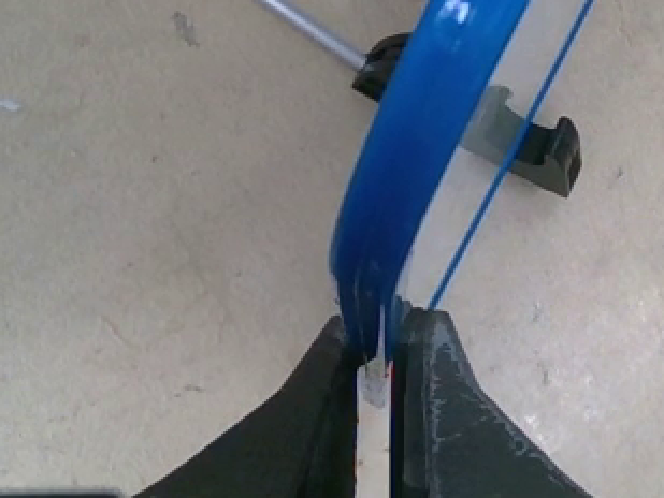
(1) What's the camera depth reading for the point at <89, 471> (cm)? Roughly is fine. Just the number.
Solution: 26
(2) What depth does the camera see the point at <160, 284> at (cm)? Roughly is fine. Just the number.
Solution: 26
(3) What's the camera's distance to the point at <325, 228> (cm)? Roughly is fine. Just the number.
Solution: 28
